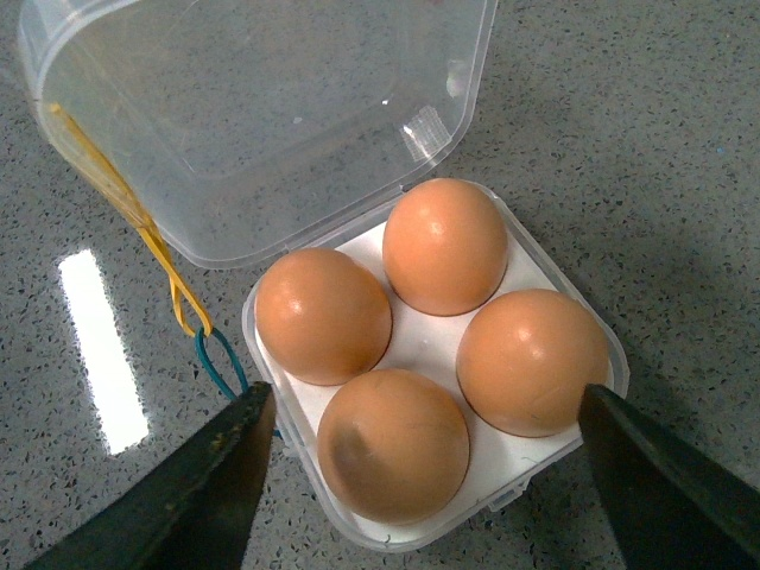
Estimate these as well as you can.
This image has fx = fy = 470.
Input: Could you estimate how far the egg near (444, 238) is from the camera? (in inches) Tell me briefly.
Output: In this image, the depth of the egg near (444, 238) is roughly 5.6in.
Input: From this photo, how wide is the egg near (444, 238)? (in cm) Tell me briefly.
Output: Measured across, the egg near (444, 238) comes to 3.9cm.
